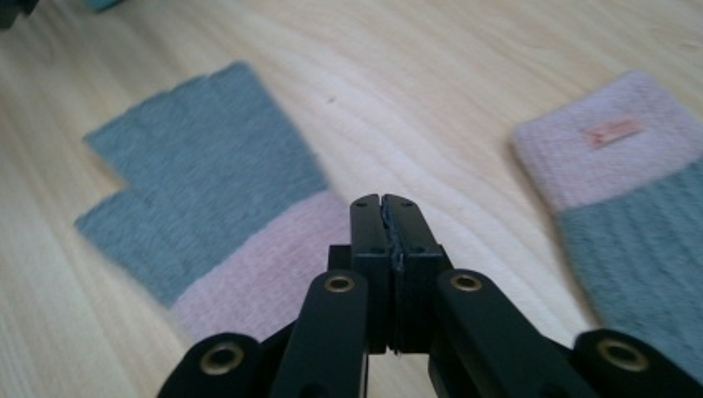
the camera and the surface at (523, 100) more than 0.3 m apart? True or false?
false
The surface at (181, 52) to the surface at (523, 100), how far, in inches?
7.9 in
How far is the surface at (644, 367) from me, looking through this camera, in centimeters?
5.1 cm
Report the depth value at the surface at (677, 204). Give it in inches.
6.3 in
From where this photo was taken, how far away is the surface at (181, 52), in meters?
0.217 m
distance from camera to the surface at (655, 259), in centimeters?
15.2 cm
